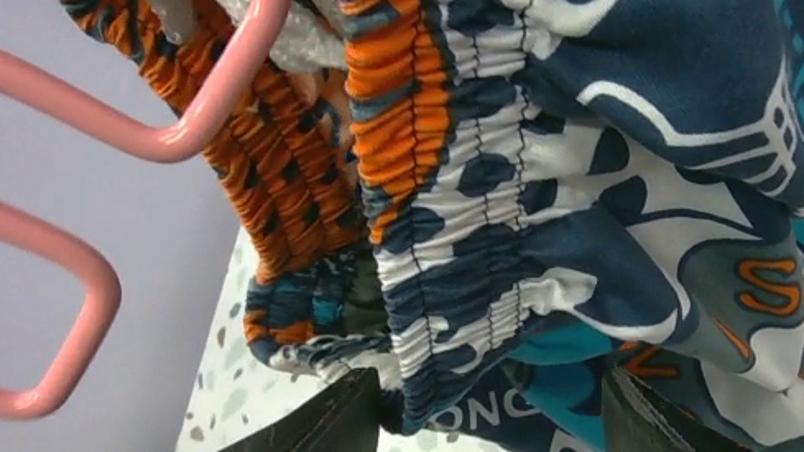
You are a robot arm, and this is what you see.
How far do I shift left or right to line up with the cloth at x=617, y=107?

19 mm right

